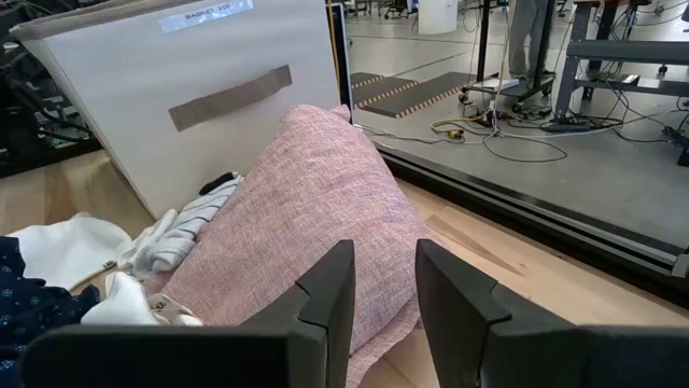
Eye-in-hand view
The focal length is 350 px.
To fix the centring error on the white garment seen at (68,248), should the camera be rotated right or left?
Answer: left
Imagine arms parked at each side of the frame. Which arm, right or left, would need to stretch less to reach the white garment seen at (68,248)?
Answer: left
